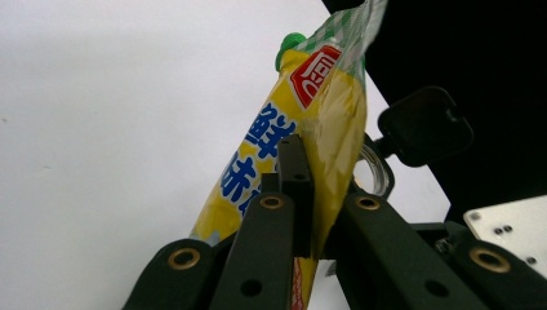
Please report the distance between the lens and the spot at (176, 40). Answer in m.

Maybe 0.304 meters.

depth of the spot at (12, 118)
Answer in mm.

Depth: 195 millimeters.

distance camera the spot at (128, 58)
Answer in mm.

Looks like 264 millimeters.

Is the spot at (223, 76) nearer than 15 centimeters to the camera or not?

No.

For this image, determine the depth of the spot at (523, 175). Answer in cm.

Roughly 97.8 centimeters.

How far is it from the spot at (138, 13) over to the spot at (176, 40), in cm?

4.3 centimeters or so.

